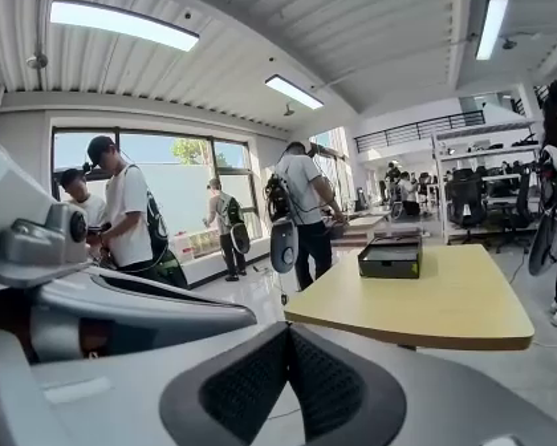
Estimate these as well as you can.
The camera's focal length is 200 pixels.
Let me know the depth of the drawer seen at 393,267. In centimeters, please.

272 centimeters

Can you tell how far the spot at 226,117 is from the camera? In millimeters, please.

14170 millimeters

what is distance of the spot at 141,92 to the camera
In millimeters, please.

9320 millimeters

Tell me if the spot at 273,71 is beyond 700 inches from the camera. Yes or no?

no

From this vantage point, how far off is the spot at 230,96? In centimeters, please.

1195 centimeters

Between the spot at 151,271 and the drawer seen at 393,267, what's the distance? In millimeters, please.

6428 millimeters

